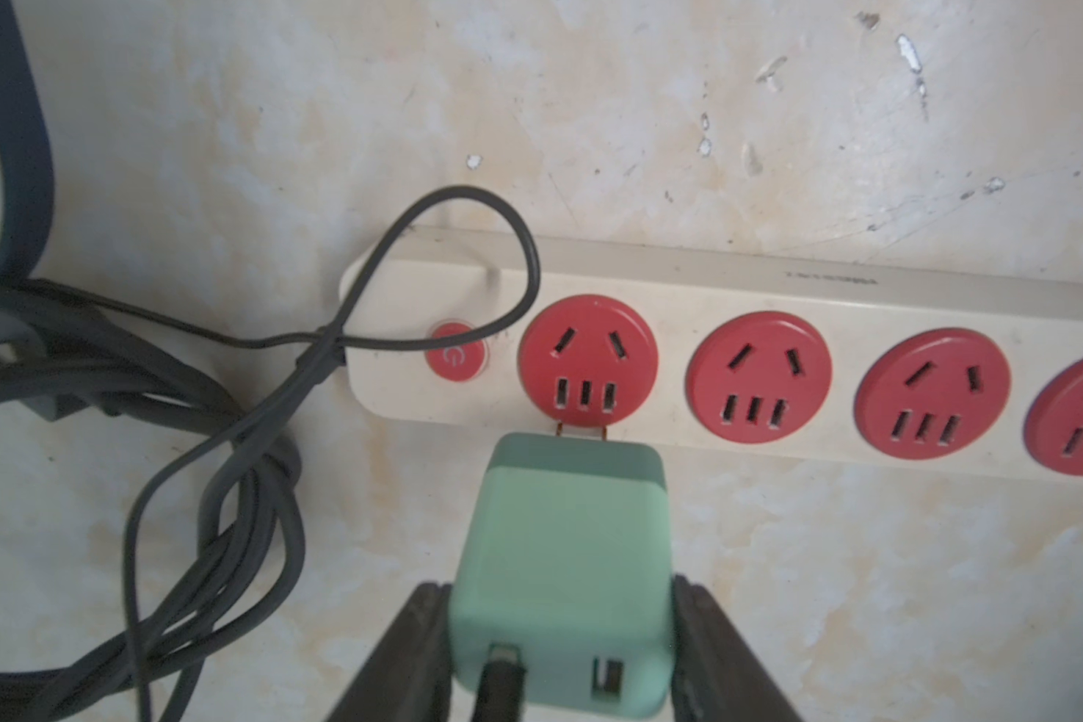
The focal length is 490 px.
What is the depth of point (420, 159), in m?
0.14
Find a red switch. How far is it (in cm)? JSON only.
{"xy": [457, 363], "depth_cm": 13.2}
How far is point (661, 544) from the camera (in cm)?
9.3
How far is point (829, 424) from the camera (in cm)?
13.7
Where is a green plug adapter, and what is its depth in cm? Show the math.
Position in the image: (560, 593)
Endpoints: (460, 562), (671, 585)
Apparent size = √((671 − 460)² + (585 − 562)²) = 212 px
True size ≈ 3.8 cm
Distance = focal length × true size ÷ apparent size = 490 × 3.8 ÷ 212 = 8.8 cm
